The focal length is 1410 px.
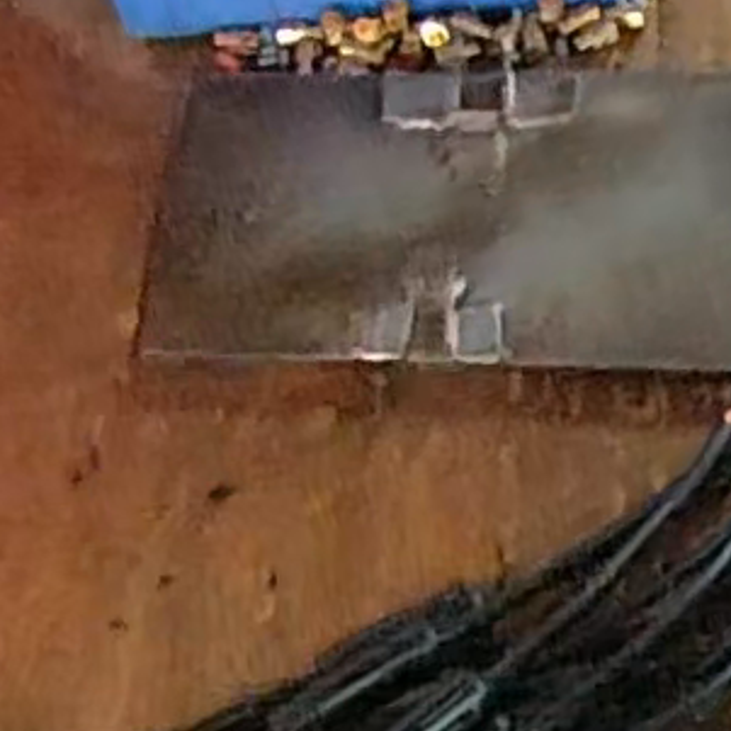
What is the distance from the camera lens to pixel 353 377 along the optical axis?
2.154ft

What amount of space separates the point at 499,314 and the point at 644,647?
0.17m

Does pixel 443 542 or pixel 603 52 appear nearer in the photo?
pixel 443 542

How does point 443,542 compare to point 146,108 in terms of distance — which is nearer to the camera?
point 443,542

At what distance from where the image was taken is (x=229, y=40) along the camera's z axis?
77.1 cm

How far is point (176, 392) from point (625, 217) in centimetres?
23.2

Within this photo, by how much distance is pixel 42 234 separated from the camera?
735 millimetres

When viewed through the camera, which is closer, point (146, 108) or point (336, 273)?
point (336, 273)

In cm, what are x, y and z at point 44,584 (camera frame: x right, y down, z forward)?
(-13.8, 9.4, 62.4)

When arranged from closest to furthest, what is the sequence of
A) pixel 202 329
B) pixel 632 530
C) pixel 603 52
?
pixel 632 530, pixel 202 329, pixel 603 52

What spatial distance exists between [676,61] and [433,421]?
243 millimetres

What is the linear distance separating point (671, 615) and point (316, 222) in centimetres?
25.6

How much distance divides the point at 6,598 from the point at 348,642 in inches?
6.15

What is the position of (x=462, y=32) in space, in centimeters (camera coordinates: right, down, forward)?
(5.2, -17.9, 75.6)

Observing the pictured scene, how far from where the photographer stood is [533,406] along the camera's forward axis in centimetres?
64.3

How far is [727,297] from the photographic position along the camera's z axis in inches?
25.92

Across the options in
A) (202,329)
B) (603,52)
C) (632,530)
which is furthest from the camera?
(603,52)

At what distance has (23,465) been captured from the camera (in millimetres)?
668

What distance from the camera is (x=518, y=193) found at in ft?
2.27

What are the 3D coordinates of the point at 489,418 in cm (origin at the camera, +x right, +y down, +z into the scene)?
(5.7, 2.4, 64.3)

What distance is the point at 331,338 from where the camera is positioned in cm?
66.1

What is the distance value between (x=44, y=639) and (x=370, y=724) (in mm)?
152

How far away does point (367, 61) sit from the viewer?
0.76m
